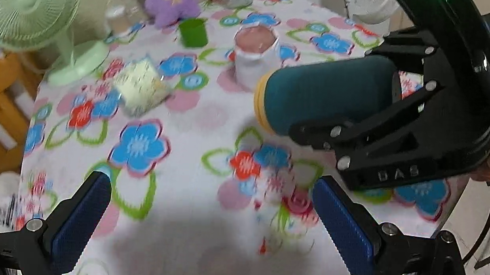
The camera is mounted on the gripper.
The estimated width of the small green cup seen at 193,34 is 48 mm.
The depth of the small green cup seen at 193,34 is 439 mm.
